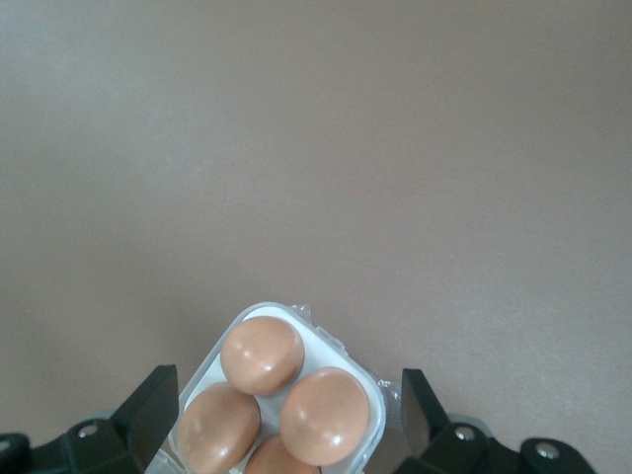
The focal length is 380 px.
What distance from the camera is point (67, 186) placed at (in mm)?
351

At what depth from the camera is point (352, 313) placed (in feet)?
0.81

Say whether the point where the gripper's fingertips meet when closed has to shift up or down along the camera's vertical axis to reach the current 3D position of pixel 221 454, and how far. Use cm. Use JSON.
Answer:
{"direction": "down", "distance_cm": 5.0}

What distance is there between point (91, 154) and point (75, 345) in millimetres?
175

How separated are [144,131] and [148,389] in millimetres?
283

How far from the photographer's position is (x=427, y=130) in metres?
0.27

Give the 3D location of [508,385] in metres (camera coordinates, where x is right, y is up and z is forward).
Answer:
(0.105, -0.081, 0.210)

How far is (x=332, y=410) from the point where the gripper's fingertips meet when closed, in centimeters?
3.3

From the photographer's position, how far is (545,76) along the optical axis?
0.26m

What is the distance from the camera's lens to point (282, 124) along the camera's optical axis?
1.015 ft

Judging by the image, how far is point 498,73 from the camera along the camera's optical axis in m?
0.27

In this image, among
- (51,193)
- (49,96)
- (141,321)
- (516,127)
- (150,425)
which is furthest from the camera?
(49,96)

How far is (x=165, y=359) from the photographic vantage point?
10.61 inches

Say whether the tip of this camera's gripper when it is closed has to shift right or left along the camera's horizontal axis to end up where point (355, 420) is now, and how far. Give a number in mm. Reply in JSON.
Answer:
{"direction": "right", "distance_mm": 28}

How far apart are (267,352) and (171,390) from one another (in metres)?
0.06

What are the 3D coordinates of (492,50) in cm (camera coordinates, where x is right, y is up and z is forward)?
(12.9, 14.0, 28.2)

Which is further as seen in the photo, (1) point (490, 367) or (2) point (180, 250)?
(2) point (180, 250)

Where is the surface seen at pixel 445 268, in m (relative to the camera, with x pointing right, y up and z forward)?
(0.080, -0.019, 0.240)

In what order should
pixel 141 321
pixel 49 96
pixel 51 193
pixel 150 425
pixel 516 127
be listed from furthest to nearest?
pixel 49 96 → pixel 51 193 → pixel 141 321 → pixel 516 127 → pixel 150 425

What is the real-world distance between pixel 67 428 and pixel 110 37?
380mm

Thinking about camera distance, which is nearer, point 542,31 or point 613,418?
point 613,418

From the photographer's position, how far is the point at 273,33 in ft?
1.13

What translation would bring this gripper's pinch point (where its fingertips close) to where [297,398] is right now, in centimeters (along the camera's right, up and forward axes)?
(0.1, -1.9, 2.3)

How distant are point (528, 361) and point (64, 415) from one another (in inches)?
12.40

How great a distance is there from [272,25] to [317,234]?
21.3 centimetres

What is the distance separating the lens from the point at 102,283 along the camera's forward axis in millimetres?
305

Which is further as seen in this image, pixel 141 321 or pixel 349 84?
pixel 349 84
